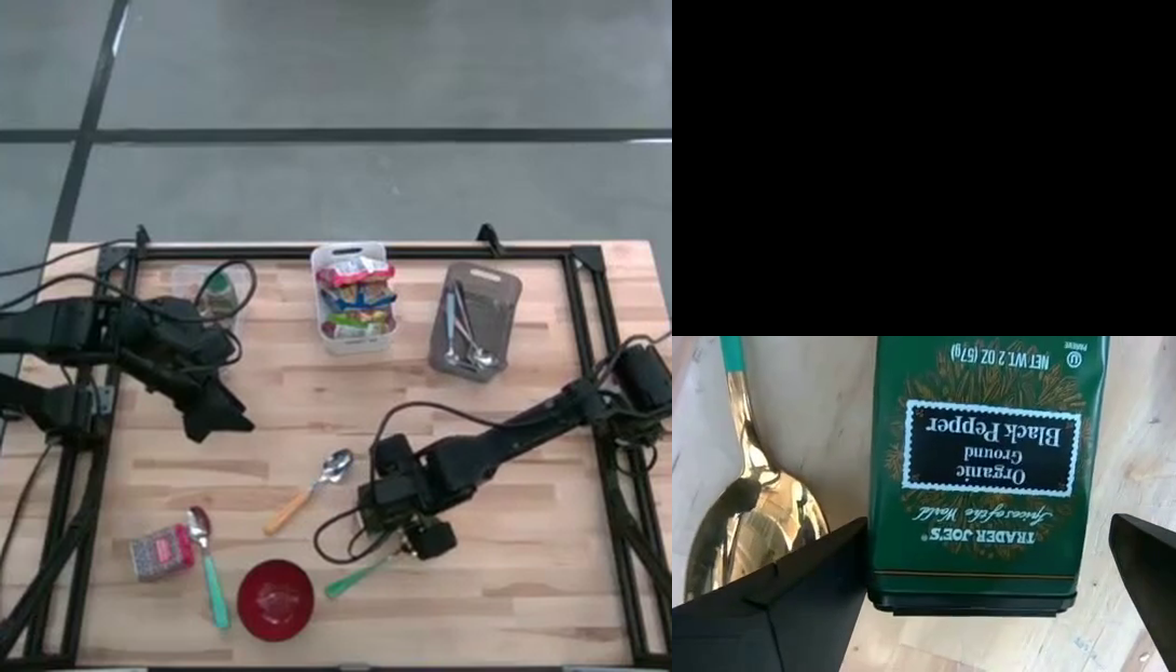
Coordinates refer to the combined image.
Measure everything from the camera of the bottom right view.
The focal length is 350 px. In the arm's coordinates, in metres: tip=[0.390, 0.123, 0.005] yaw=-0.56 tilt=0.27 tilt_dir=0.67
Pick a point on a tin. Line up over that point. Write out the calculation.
Tin: pixel (986, 445)
Going straight down, the gripper lands at: (1001, 535)
Error right in the image: about -0.008 m
Error up in the image: about 0.028 m
Image right, in the arm's axes = (cos(yaw), sin(yaw)) = (cos(-0.56), sin(-0.56)) = (0.847, -0.531)
Image up, in the arm's axes = (-sin(yaw), cos(yaw)) = (0.531, 0.847)
Move = error right * image right + error up * image up = -0.008 * (0.847, -0.531) + 0.028 * (0.531, 0.847) = (0.008, 0.028) m
Goal = tip + move = (0.390, 0.123) + (0.008, 0.028) = (0.398, 0.151) m
Distance to move = sqrt(0.008^2 + 0.028^2) = 0.029 m
Lined up before moving (within 0.02 m)? 0.029 >= 0.02, so no
